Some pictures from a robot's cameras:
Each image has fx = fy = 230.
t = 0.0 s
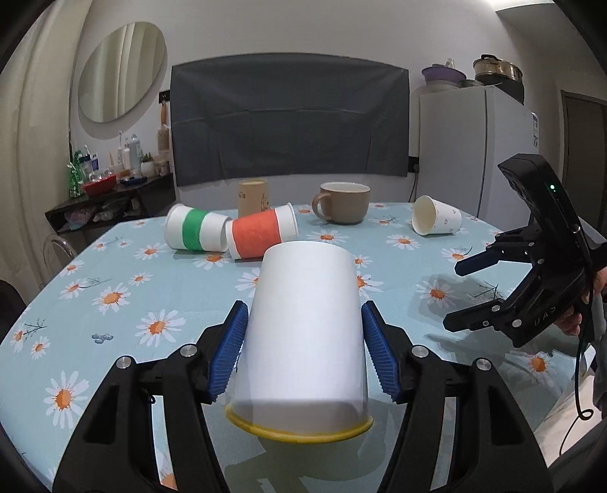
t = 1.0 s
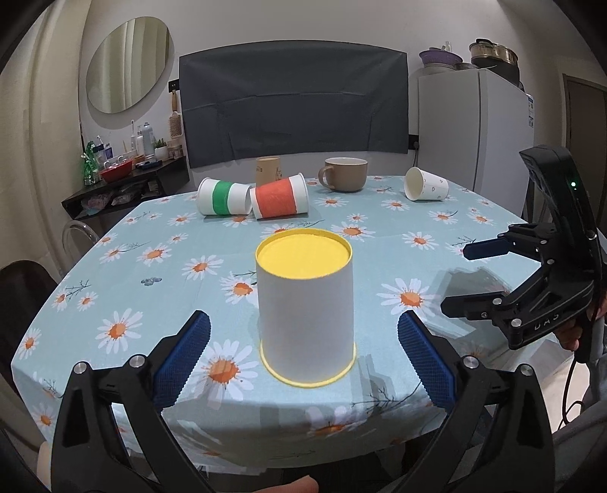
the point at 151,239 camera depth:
34.8 centimeters
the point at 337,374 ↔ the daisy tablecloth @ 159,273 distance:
24.6 centimeters
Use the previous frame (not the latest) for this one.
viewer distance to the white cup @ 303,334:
9.4 centimeters
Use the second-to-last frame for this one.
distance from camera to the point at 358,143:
100.7 centimeters
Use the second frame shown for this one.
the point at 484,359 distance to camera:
13.4 centimeters
